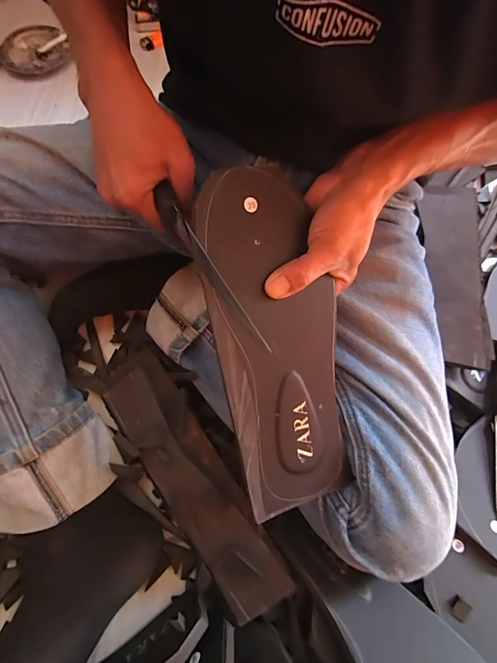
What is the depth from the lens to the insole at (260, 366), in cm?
27.0
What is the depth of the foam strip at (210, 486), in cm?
34.8
